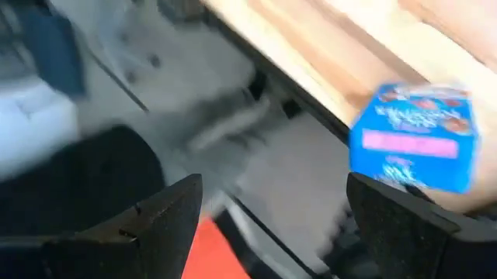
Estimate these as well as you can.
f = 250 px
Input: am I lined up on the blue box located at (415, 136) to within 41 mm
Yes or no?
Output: No.
